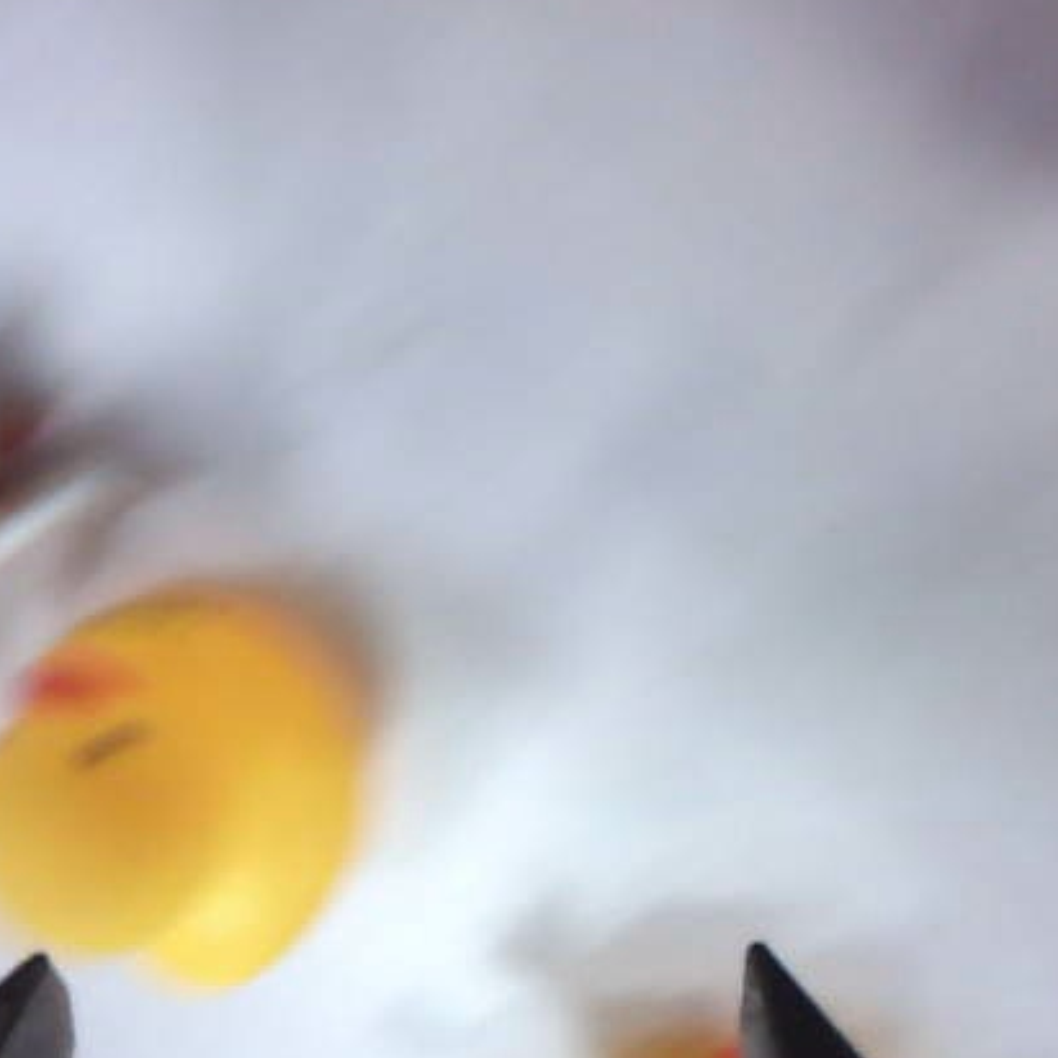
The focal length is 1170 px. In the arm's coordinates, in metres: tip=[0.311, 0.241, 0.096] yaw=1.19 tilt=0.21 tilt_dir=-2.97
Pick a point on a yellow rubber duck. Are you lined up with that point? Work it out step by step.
Yellow rubber duck: at (160, 809)
Spot straight below the gripper: (514, 626)
Gap right in the image ≈ -0.032 m
Gap up in the image ≈ -0.004 m
Image right, in the arm's axes = (cos(yaw), sin(yaw)) = (cos(1.19), sin(1.19)) = (0.372, 0.928)
Image up, in the arm's axes = (-sin(yaw), cos(yaw)) = (-0.928, 0.372)
Move = gap right · image right + gap up · image up = -0.032 · (0.372, 0.928) + (-0.004) · (-0.928, 0.372) = (-0.008, -0.031) m
Target = tip + move = (0.311, 0.241) + (-0.008, -0.031) = (0.303, 0.210) m
Length of the move = √((-0.008)² + (-0.031)²) = 0.032 m
Lined up (within 0.02 m)? 0.032 ≥ 0.02, so no
